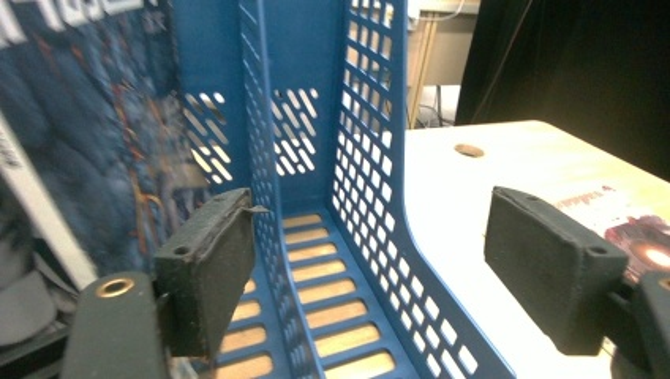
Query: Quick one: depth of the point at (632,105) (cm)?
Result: 121.4 centimetres
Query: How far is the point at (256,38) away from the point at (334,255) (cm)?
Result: 20.6 centimetres
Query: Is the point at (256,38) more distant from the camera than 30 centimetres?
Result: no
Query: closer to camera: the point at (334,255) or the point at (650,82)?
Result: the point at (334,255)
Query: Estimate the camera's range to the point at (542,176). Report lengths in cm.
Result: 49.9 centimetres
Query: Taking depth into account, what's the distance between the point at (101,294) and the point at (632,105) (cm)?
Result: 162.7 centimetres
